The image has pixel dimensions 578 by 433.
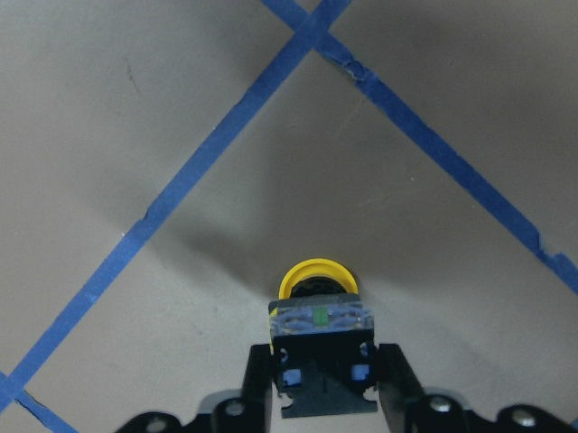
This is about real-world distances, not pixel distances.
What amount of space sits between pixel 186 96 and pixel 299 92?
0.052 meters

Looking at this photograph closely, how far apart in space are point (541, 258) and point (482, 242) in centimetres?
3.0

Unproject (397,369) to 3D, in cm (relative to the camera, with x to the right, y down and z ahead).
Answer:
(3.4, 4.9, 13.5)

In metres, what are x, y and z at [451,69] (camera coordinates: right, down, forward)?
(0.073, -0.068, 0.191)

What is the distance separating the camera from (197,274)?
8.21 inches

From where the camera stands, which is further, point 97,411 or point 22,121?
point 97,411

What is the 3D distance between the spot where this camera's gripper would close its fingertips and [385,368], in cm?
2.8

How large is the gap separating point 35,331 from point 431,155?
217 millimetres

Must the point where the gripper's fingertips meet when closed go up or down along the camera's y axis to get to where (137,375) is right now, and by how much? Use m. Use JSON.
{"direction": "down", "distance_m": 0.025}

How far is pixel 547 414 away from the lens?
105 millimetres

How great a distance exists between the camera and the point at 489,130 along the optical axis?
0.195m

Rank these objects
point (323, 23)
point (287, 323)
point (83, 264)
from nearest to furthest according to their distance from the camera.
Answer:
point (287, 323) → point (323, 23) → point (83, 264)

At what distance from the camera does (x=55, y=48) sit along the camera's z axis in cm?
19.2

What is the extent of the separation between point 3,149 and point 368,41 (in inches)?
7.07

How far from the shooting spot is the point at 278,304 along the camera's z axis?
16.5 centimetres

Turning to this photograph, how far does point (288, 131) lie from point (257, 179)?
2.7 centimetres

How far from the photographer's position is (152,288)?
210mm

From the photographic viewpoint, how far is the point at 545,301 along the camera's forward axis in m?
0.207

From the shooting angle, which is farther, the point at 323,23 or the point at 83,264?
the point at 83,264

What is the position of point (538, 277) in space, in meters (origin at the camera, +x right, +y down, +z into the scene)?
(0.121, 0.029, 0.206)

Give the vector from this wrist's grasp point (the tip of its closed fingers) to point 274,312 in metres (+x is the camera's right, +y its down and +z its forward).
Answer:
(-0.019, -0.020, 0.004)

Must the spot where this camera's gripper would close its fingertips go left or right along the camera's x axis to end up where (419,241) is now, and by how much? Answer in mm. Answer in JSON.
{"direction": "right", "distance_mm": 50}

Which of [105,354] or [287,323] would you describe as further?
[105,354]

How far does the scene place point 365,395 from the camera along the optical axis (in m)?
0.139

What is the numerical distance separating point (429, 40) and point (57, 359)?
0.793 ft

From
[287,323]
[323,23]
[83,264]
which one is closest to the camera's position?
[287,323]

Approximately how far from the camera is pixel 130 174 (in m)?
0.201
